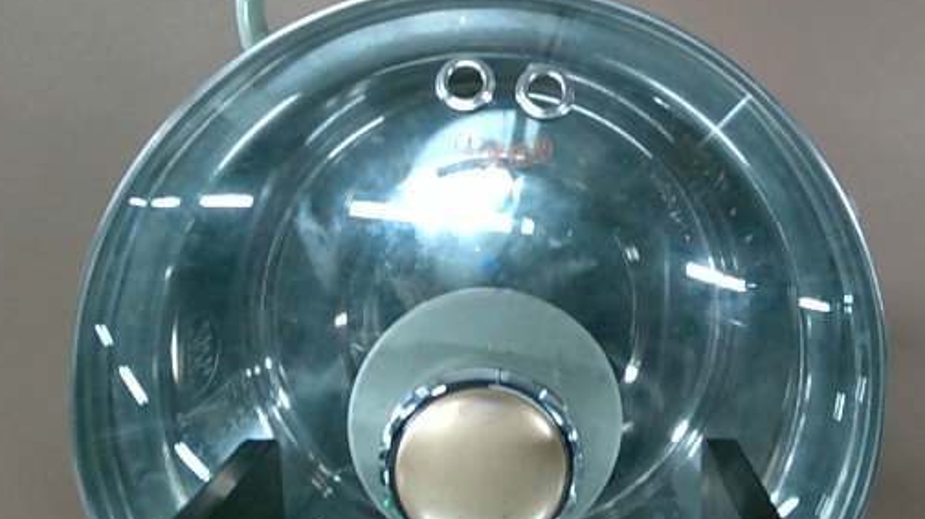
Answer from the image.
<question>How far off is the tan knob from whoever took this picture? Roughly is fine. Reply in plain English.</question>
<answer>I'd say 6 inches.</answer>
